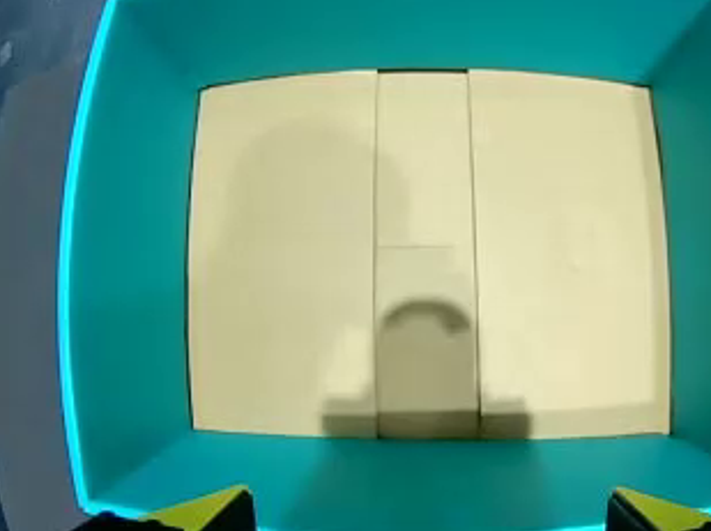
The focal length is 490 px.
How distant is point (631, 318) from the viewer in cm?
30.0

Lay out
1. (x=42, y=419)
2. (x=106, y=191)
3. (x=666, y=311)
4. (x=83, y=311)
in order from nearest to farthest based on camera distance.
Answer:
(x=83, y=311), (x=106, y=191), (x=666, y=311), (x=42, y=419)

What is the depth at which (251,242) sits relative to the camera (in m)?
0.349

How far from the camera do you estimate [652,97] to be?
0.309m

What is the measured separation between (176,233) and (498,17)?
0.863 ft

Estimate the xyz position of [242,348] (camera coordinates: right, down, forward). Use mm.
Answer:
(-82, 57, 342)

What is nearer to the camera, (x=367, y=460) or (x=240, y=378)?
(x=367, y=460)

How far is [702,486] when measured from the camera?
18.4 centimetres

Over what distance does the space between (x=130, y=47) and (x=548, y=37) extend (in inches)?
10.64

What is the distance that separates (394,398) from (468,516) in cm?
12.9

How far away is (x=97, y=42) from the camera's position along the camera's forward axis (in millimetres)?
240

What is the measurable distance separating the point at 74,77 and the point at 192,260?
253mm

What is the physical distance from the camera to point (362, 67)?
344 millimetres

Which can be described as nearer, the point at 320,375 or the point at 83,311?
the point at 83,311

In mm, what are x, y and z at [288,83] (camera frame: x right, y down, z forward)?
(-55, -139, 356)

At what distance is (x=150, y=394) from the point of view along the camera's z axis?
295 mm

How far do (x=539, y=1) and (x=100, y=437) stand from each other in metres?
0.354

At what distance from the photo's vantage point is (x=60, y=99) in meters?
0.404

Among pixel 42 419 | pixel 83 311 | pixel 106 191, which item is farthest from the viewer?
pixel 42 419

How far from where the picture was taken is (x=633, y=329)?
29.9 cm

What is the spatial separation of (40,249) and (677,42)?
0.540 metres

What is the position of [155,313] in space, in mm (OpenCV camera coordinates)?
(-137, 29, 311)

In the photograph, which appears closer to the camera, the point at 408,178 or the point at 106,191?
the point at 106,191
